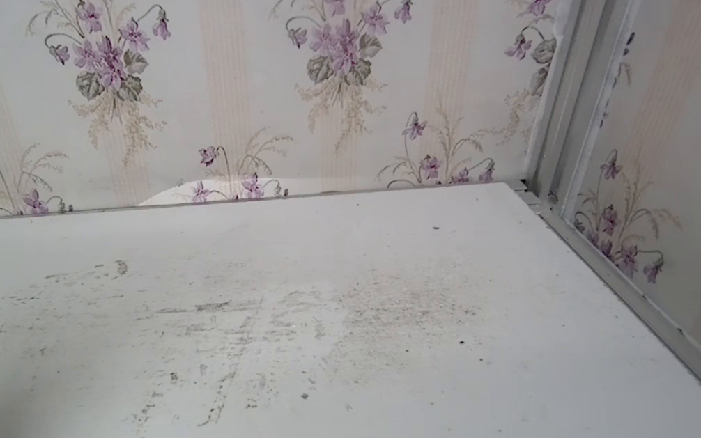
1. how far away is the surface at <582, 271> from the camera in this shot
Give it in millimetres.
376 millimeters
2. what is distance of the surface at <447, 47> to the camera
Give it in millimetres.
484 millimeters
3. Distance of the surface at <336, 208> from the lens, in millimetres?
448 millimeters
